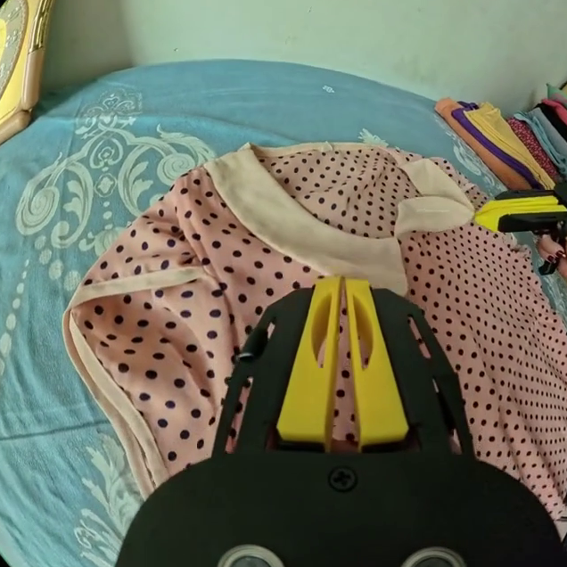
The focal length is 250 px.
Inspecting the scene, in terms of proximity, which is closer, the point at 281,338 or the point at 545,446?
the point at 281,338

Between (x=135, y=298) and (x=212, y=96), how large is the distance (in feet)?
1.09

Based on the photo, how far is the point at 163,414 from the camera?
0.510 feet

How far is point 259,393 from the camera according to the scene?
0.07 metres

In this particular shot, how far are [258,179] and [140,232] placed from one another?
126 mm

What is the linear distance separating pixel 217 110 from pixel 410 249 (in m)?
0.33

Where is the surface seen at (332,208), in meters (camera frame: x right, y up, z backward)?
(0.052, 0.083, -0.263)

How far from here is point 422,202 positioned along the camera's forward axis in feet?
0.95

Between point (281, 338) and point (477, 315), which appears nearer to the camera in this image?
point (281, 338)

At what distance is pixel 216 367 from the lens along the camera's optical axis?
0.572ft

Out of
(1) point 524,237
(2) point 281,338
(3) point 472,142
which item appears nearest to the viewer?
(2) point 281,338

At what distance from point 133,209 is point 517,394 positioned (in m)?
0.48

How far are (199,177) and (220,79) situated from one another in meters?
0.29

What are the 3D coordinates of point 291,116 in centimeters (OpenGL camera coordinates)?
(-0.1, 26.1, -34.6)

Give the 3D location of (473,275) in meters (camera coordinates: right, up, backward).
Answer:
(0.252, 0.013, -0.269)

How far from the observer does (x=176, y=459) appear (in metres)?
0.14

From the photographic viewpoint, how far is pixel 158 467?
140 mm

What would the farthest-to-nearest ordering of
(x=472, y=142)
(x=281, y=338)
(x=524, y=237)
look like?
1. (x=472, y=142)
2. (x=524, y=237)
3. (x=281, y=338)

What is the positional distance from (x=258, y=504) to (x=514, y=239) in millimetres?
534

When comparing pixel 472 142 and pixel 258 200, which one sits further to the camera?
pixel 472 142

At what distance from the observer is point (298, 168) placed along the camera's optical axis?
282mm

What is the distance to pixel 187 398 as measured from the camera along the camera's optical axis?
16.3 centimetres

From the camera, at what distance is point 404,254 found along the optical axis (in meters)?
0.26
